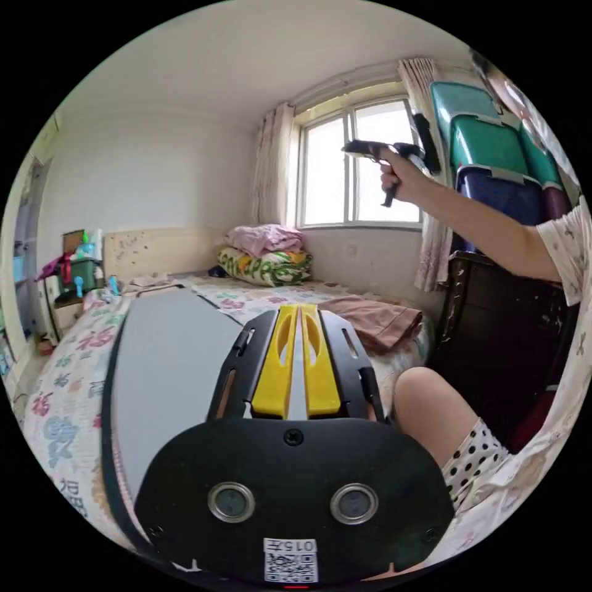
Compute the depth of the surface at (198, 293) in camera coordinates. Roughly is fine.

Close to 4 feet.

Which one is less deep in the scene, the surface at (238, 296) or the surface at (237, 230)?

Looks like the surface at (238, 296).

Taking depth into account, what's the distance between the surface at (351, 271) and the surface at (302, 159)? Roughly is fine.

It comes to 6 feet.

distance camera the surface at (351, 271)
Roughly is fine.

Around 5 feet.

What is the distance between the camera and the surface at (269, 289)? Roughly is fine.

I'd estimate 5 feet.

Tell me how far into the scene the surface at (302, 159) sits, measured from the camera. Roughly is fine.

I'd say 6 feet.

What's the depth of the surface at (295, 216) in this frame? Roughly is fine.

Approximately 7 feet.

